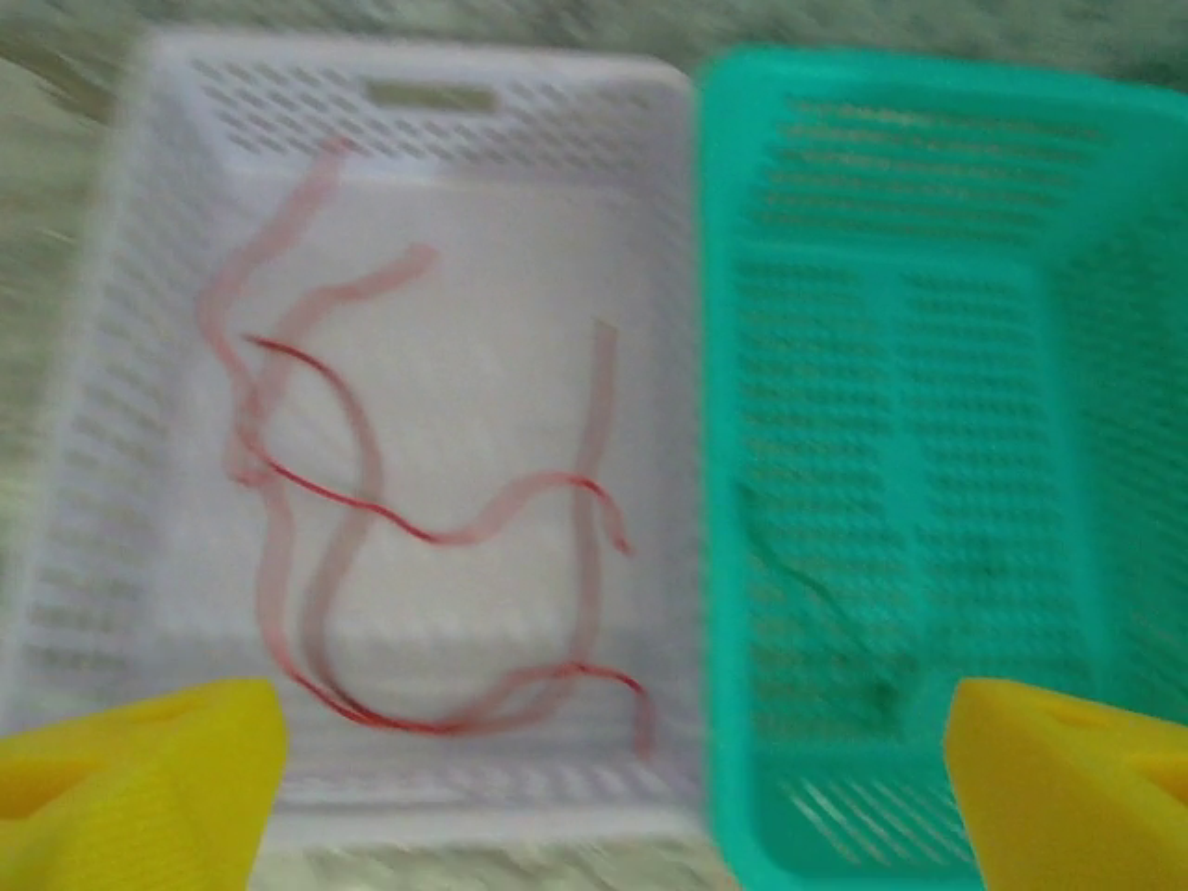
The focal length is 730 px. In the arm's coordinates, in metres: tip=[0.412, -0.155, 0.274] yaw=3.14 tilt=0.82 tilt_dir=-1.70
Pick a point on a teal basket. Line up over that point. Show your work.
Teal basket: at (891, 112)
Spot straight below the gripper: (539, 721)
Gap right in the picture ≈ 0.159 m
Gap up in the picture ≈ 0.273 m
Picture right, in the arm's axes = (cos(yaw), sin(yaw)) = (cos(3.14), sin(3.14)) = (-1.000, 0.002)
Picture up, in the arm's axes = (-sin(yaw), cos(yaw)) = (-0.002, -1.000)
Move = gap right · picture right + gap up · picture up = 0.159 · (-1.000, 0.002) + 0.273 · (-0.002, -1.000) = (-0.160, -0.273) m
Goal = tip + move = (0.412, -0.155) + (-0.160, -0.273) = (0.252, -0.428) m
Length of the move = √((-0.160)² + (-0.273)²) = 0.316 m
Lined up before the move (within 0.02 m)? 0.316 ≥ 0.02, so no
